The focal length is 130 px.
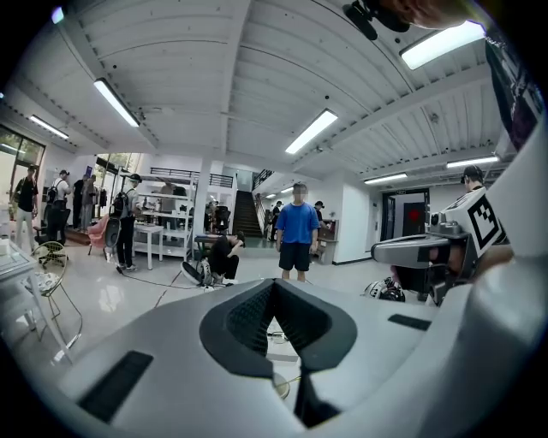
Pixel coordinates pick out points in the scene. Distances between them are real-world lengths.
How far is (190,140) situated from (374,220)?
20.690ft

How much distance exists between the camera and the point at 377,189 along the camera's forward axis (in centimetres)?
402.8

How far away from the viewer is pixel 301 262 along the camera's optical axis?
1.615m

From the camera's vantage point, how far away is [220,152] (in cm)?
307.4

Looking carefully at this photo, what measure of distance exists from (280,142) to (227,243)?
2362 mm

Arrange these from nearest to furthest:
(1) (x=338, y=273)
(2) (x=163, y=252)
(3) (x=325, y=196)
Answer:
1. (2) (x=163, y=252)
2. (1) (x=338, y=273)
3. (3) (x=325, y=196)

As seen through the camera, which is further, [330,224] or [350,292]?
[330,224]

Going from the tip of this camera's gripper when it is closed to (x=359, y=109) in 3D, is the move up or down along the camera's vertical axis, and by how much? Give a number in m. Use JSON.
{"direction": "up", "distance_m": 1.636}

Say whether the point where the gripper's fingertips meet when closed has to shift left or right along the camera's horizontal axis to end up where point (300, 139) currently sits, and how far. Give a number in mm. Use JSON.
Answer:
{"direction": "right", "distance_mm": 450}

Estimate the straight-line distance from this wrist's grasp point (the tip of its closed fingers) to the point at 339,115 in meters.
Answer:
2.437

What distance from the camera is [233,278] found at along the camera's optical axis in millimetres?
1988

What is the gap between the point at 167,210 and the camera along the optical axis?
8.967 feet

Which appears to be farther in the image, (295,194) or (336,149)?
(336,149)

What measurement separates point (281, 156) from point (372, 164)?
8.192ft

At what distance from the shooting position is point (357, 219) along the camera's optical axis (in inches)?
141.23

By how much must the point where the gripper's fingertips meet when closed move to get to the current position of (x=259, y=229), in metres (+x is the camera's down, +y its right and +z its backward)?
(0.460, -0.515, -5.053)

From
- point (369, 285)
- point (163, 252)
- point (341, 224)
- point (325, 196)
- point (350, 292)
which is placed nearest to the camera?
point (369, 285)

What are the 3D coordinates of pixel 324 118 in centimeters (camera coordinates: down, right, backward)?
(-121.5, 65.6, -128.6)

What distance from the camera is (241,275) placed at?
2.321m

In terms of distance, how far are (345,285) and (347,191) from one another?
101.17 inches

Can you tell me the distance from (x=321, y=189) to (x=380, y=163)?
6.307 ft

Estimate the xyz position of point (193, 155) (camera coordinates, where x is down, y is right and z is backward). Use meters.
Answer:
(-1.602, -2.003, -2.848)

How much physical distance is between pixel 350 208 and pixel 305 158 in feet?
6.510

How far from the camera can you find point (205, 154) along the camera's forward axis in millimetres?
2939

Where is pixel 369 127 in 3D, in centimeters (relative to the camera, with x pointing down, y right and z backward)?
(-135.4, 148.2, -143.3)

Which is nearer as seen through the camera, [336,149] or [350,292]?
[350,292]

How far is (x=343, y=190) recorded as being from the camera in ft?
10.999
